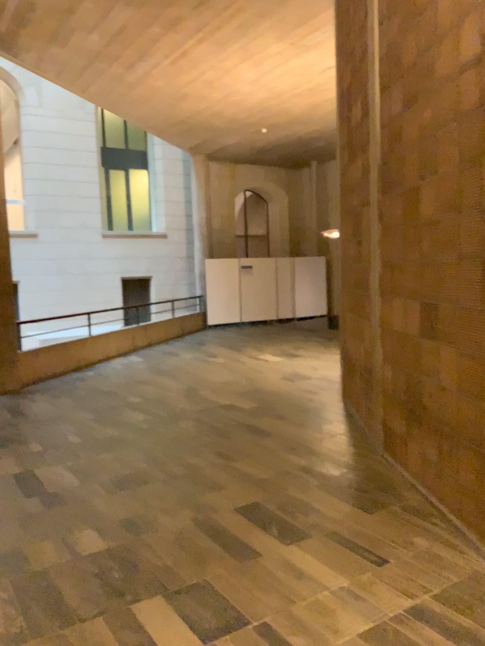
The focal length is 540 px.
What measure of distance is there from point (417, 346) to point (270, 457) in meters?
1.58

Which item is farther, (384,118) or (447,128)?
(384,118)

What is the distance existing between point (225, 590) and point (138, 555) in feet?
1.96

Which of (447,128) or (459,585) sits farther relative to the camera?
(447,128)

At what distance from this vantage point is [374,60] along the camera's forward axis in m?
4.18

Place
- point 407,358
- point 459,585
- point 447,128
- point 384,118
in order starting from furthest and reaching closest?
1. point 384,118
2. point 407,358
3. point 447,128
4. point 459,585

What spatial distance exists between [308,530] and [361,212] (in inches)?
104

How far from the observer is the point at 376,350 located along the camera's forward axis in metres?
4.46

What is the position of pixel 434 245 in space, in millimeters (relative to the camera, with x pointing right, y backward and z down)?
(1148, -3250, -459)

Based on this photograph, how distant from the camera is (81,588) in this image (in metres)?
2.70

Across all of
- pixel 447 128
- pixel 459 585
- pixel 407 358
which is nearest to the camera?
pixel 459 585

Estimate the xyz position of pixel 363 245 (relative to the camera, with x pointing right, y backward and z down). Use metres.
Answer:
(1.02, -4.60, -0.65)

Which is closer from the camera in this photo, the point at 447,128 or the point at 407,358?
the point at 447,128

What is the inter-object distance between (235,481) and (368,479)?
973 millimetres

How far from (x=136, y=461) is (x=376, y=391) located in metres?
2.06

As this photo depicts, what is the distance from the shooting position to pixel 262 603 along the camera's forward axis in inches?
99.5

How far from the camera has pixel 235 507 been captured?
11.6ft

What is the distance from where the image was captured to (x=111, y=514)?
138 inches

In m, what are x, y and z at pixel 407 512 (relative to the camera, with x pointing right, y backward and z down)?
(1.02, -3.37, 1.19)

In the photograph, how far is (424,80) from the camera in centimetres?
331

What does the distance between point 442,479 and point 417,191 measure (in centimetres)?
180

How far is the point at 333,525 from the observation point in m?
3.26

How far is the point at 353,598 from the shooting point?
2541 millimetres
